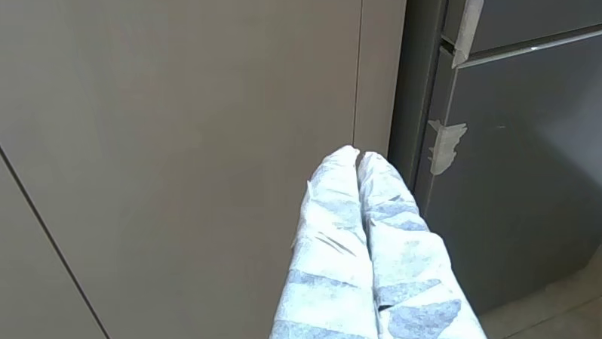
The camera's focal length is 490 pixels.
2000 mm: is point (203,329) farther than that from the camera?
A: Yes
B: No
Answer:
B: No
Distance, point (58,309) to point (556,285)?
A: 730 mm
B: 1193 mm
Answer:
B: 1193 mm
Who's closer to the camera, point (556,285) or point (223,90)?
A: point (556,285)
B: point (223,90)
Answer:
B: point (223,90)
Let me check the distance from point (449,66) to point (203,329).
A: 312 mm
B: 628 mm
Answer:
B: 628 mm
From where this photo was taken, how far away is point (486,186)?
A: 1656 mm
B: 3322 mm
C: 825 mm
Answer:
C: 825 mm
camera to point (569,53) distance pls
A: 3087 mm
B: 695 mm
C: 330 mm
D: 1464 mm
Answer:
B: 695 mm
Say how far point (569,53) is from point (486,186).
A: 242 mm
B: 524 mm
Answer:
A: 242 mm
